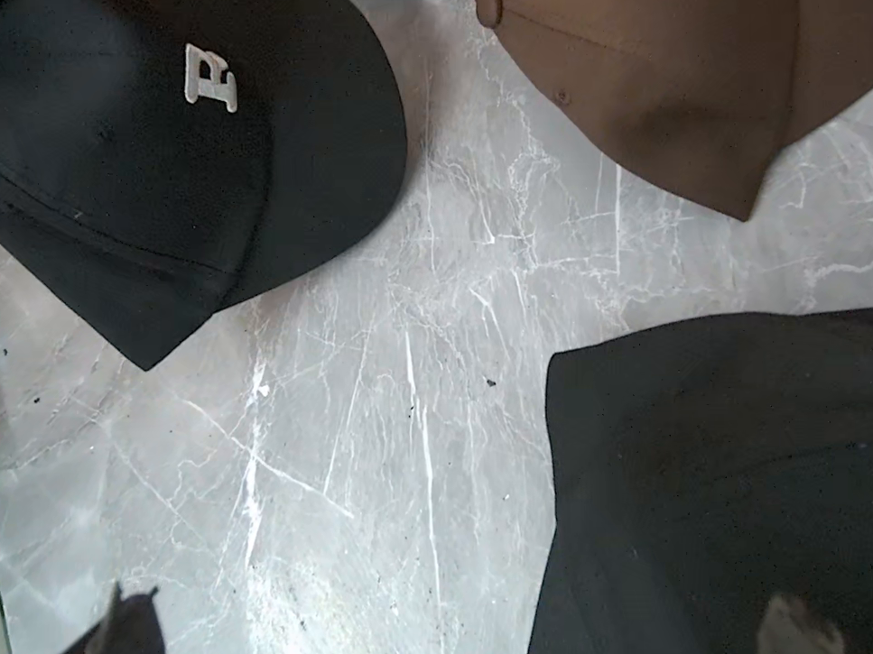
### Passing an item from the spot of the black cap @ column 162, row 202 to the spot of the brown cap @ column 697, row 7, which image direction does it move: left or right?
right

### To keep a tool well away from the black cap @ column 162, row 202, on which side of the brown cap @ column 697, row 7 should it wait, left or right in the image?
right

